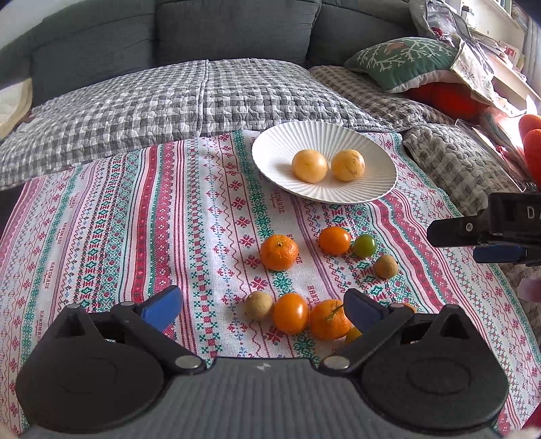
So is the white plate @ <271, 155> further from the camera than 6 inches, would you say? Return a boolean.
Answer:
True
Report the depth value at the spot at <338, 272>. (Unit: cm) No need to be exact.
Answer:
I'd estimate 26 centimeters.
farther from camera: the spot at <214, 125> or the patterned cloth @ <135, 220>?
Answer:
The spot at <214, 125> lies farther out.
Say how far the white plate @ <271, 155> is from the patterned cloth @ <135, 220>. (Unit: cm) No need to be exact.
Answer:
I'd say 21 centimeters.
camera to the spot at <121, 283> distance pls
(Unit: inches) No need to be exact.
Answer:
9 inches from the camera.
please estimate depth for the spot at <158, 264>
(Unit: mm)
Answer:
The spot at <158, 264> sits about 251 millimeters away.
